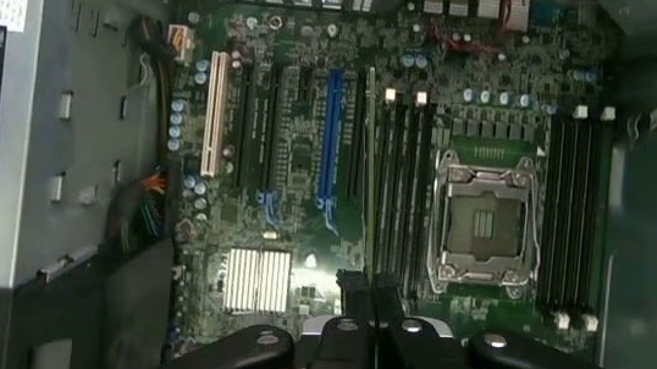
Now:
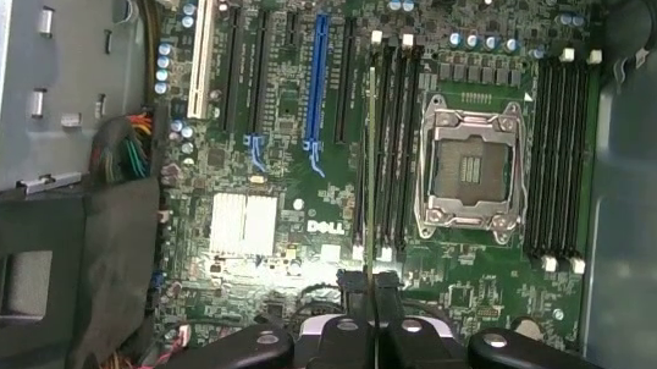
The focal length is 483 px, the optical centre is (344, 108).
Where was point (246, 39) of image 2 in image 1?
[258, 94]
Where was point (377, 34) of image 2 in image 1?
[391, 92]
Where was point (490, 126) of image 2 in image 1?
[502, 182]
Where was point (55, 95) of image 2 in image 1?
[73, 175]
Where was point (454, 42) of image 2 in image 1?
[468, 98]
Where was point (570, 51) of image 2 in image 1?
[584, 109]
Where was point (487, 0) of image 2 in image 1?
[501, 56]
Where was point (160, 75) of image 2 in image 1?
[173, 131]
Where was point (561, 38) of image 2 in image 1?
[573, 93]
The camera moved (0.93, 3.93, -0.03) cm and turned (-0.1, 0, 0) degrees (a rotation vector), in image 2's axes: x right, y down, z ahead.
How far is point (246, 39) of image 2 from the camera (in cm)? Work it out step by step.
In image 1: (258, 94)
Lens distortion: small
With the camera's turn undone = (258, 94) rotated by (0.1, 0, 0) degrees = (258, 93)
Shift in y = 93 - 39 = 54 px
Pixels from centre = 93 - 108 = -15 px
Depth = (focal length * move down - pixels from centre * move ahead) / shift = (483 * 3.93 - (-15) * (-0.03)) / 54 = (1898.19 - 0.45) / 54 = 1897.74 / 54 = 35.1 cm
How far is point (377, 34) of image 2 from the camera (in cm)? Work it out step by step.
In image 1: (391, 92)
Lens distortion: small
With the camera's turn undone = (391, 92) rotated by (0.1, 0, 0) degrees = (391, 91)
Shift in y = 91 - 34 = 57 px
Pixels from centre = 91 - 108 = -17 px
Depth = (focal length * move down - pixels from centre * move ahead) / shift = (483 * 3.93 - (-17) * (-0.03)) / 57 = (1898.19 - 0.51) / 57 = 1897.68 / 57 = 33.3 cm
